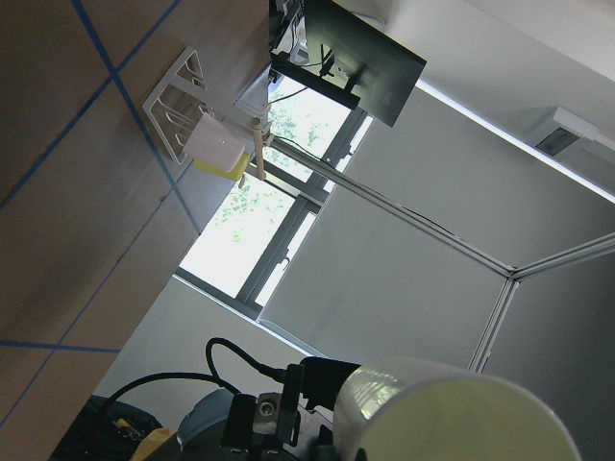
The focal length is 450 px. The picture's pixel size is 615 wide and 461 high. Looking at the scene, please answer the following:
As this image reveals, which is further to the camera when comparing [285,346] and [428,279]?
[428,279]

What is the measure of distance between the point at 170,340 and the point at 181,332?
0.066 m

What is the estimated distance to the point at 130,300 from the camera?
110.5cm

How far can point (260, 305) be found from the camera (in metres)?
2.728

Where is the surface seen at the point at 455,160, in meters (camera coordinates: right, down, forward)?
(0.899, -0.439, 2.716)

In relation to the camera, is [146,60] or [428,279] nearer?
[146,60]

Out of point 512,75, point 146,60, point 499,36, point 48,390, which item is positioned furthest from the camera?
point 512,75

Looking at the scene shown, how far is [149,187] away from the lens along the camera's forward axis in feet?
2.884

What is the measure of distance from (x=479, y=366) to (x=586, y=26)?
5.927 ft

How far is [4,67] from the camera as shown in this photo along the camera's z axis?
1.442ft

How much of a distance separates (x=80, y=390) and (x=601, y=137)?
104.29 inches

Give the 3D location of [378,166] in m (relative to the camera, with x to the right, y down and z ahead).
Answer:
(0.424, -0.402, 2.702)

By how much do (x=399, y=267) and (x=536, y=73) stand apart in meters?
1.246

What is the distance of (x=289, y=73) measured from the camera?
1.242m

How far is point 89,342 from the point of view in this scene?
39.81 inches

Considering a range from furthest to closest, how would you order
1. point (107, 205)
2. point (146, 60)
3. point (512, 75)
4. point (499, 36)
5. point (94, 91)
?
point (512, 75) > point (499, 36) > point (107, 205) > point (146, 60) > point (94, 91)

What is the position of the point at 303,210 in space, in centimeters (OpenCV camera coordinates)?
(-3.1, -14.3, 287.3)

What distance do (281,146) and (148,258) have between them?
0.589 m

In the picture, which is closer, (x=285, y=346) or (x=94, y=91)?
(x=94, y=91)

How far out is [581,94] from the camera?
2.236 metres

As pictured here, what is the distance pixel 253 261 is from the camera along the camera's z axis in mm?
2801

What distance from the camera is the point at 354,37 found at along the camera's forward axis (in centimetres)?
104.3

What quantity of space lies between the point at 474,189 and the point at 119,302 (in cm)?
223.2
